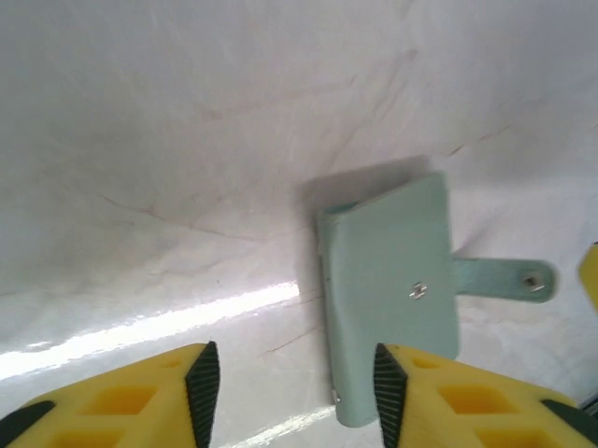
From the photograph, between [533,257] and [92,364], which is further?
[533,257]

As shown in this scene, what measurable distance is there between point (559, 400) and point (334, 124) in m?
0.12

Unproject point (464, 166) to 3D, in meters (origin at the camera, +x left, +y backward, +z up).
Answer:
(-0.090, -0.193, 0.031)

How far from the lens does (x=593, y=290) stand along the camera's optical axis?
0.13 meters

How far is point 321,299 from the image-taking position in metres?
0.17

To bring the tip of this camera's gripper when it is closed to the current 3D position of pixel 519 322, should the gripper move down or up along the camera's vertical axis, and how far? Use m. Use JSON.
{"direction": "down", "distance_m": 0.032}

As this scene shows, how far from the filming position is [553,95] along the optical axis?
0.714ft

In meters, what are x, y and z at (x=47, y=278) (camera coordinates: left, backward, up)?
(0.077, -0.113, -0.017)

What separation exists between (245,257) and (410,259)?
0.08m

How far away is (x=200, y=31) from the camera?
119mm

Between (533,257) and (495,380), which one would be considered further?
(533,257)

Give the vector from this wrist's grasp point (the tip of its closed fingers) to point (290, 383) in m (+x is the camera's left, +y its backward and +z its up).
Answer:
(0.002, -0.074, -0.037)

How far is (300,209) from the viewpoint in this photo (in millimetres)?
151

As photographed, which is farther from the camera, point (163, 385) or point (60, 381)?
point (60, 381)

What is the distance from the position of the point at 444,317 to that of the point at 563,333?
0.17 m

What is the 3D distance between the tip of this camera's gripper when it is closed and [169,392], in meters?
0.04

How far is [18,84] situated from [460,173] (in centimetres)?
18.8

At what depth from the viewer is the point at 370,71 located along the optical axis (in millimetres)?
153

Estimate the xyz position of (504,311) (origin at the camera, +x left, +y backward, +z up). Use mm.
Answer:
(-139, -240, -57)

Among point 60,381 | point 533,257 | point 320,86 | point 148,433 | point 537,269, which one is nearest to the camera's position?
point 148,433

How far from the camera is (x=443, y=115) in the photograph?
0.585 ft

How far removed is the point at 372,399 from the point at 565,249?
19.3 cm

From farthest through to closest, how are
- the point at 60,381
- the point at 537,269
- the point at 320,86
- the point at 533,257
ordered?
the point at 533,257
the point at 537,269
the point at 320,86
the point at 60,381

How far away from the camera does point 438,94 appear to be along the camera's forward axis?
0.17 meters

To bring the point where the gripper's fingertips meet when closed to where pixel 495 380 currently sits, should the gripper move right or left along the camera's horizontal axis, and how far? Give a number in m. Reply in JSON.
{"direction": "right", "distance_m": 0.037}

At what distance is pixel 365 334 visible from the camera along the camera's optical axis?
162mm

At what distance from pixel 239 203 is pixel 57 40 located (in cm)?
7.3
